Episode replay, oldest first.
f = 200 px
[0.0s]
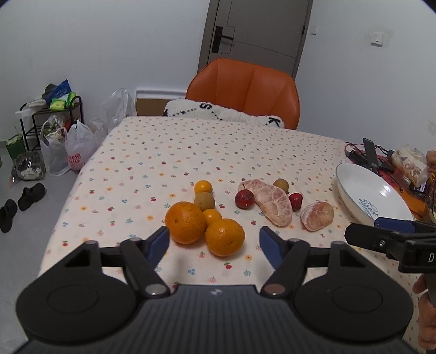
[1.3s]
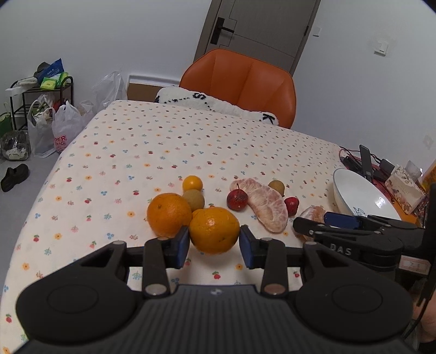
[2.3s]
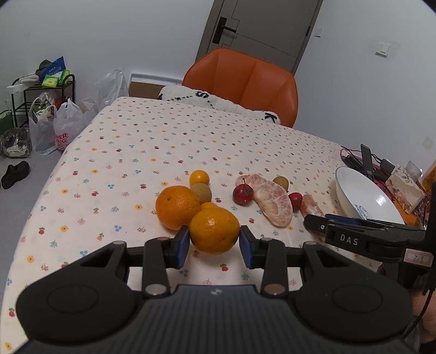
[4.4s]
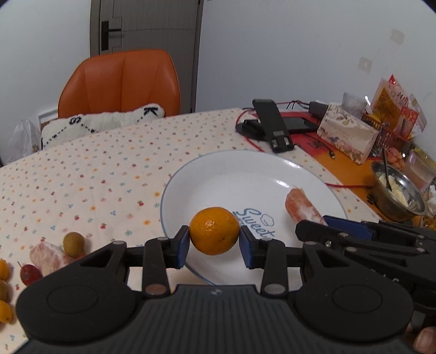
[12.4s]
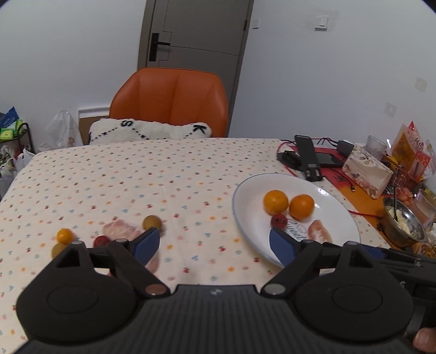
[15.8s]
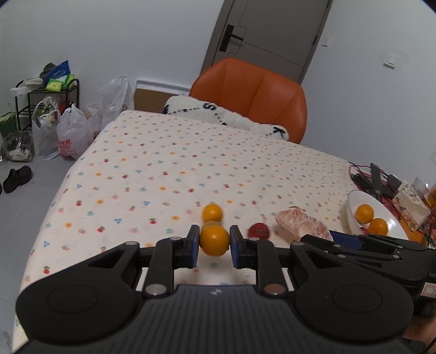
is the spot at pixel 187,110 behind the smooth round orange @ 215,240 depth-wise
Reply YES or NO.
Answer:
YES
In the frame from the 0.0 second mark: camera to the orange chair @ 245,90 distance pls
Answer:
31.9 inches
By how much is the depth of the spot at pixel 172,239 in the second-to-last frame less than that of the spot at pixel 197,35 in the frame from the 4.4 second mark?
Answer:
43.7 inches
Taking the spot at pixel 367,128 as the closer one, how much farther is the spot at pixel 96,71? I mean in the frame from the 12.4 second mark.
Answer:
18.6 inches
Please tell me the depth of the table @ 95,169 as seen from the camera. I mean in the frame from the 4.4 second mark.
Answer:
11.2 inches
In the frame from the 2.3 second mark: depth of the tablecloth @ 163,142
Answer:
12.0 inches
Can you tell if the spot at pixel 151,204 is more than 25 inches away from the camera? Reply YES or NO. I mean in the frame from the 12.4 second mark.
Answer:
NO
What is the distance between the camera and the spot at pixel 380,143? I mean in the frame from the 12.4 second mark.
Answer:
18.5 inches
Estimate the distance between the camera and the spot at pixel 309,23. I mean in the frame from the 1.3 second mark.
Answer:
48.5 inches
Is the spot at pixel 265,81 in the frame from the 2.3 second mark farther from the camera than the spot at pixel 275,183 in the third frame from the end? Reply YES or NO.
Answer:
YES
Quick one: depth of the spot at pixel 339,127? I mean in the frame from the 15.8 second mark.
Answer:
46.2 inches
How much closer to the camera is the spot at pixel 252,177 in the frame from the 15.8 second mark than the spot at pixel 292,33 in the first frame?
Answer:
39.3 inches
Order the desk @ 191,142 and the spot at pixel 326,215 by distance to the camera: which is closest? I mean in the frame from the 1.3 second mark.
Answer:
the spot at pixel 326,215
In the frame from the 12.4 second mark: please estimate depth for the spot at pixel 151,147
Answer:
17.5 inches
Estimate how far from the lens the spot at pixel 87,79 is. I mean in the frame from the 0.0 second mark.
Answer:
50.9 inches
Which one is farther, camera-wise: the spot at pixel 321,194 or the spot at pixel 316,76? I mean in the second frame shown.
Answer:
the spot at pixel 316,76
